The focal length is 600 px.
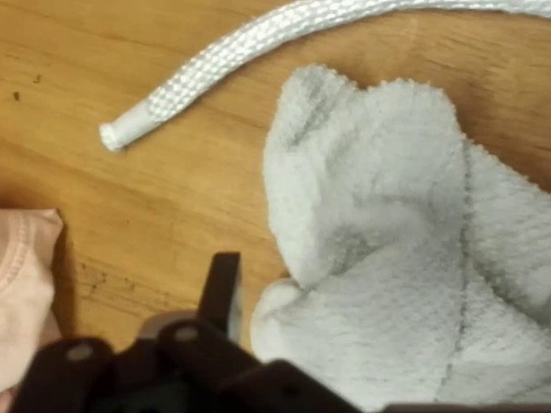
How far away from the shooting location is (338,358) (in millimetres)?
198

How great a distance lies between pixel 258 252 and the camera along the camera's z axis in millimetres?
268

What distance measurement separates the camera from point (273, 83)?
24.9 cm

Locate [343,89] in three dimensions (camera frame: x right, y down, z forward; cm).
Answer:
(2.5, -4.2, 21.5)

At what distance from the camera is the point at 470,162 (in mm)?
188

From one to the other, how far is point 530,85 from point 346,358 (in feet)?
0.386

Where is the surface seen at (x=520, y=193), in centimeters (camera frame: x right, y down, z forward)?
(7.8, -0.4, 18.8)

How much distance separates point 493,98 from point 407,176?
0.061m

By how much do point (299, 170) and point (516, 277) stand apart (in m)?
0.079

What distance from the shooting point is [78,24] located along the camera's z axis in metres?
0.281

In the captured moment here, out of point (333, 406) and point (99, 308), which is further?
point (99, 308)

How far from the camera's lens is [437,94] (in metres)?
0.186

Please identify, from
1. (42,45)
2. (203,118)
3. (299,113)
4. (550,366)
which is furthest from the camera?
(42,45)

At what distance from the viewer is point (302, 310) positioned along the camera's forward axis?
205 millimetres

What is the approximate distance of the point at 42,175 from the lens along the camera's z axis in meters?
0.306

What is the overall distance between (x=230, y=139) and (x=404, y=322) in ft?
0.384

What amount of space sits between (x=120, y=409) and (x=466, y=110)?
16.8cm

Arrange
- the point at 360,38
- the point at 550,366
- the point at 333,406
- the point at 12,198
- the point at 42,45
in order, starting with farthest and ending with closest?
1. the point at 12,198
2. the point at 42,45
3. the point at 360,38
4. the point at 550,366
5. the point at 333,406

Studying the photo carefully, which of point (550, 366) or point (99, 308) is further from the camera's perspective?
point (99, 308)

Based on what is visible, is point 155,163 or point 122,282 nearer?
point 155,163

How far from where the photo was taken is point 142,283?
0.970 feet

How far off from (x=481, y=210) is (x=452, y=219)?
0.040 feet

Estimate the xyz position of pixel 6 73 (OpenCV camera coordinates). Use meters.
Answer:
(-0.135, -0.067, 0.304)
